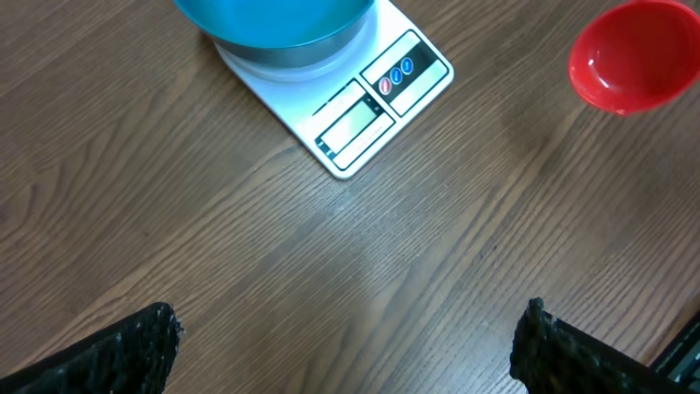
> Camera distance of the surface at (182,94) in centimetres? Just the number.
34
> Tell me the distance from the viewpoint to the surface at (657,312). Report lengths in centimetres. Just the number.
32
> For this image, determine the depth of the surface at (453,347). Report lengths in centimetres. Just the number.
31
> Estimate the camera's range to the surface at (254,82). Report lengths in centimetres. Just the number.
32
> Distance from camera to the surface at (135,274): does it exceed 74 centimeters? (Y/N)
N
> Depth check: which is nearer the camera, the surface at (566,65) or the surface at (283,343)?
surface at (283,343)
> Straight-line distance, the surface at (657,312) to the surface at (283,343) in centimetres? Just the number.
34
